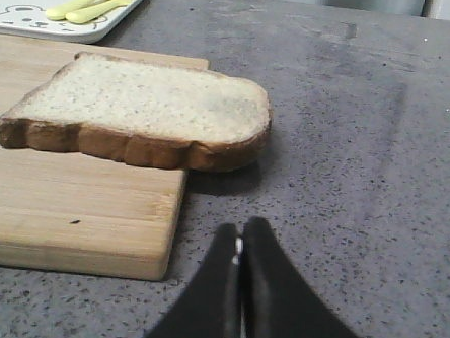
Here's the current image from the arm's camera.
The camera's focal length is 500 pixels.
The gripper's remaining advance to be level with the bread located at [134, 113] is 16.4 centimetres.
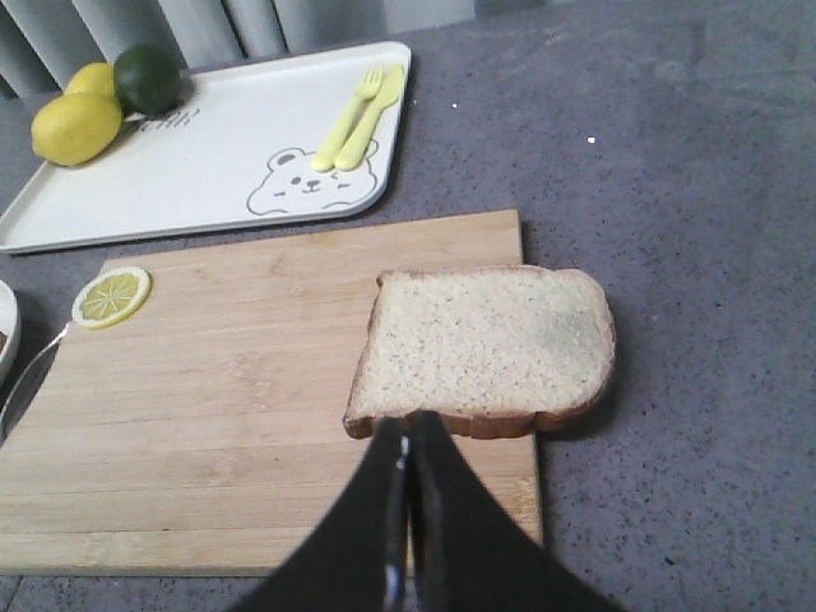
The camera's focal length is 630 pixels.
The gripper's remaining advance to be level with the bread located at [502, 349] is 20.5 centimetres.
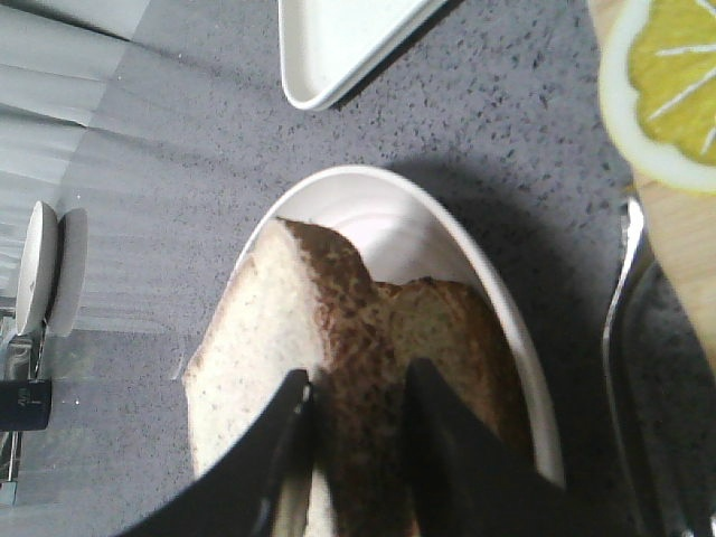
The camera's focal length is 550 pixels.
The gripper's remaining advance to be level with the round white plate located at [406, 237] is 8.3 centimetres.
